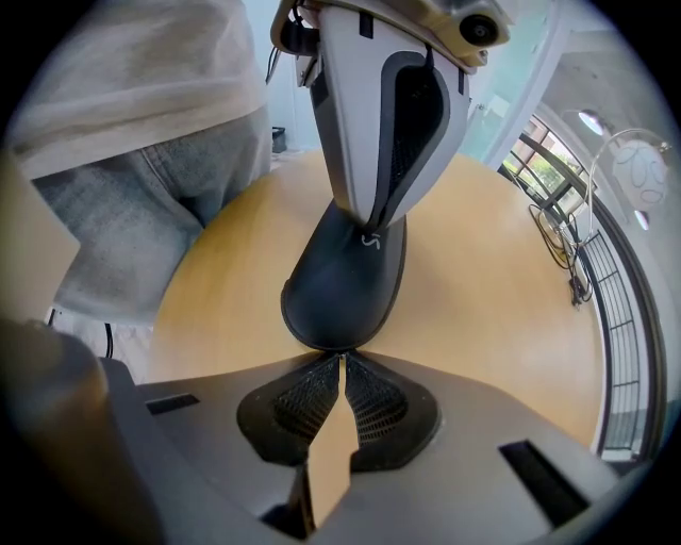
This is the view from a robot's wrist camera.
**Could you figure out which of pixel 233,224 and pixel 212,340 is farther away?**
pixel 233,224

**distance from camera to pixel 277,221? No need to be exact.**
17 centimetres

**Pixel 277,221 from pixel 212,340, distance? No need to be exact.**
14 centimetres

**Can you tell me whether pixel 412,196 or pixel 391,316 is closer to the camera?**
pixel 412,196

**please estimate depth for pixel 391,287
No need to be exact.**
11 centimetres

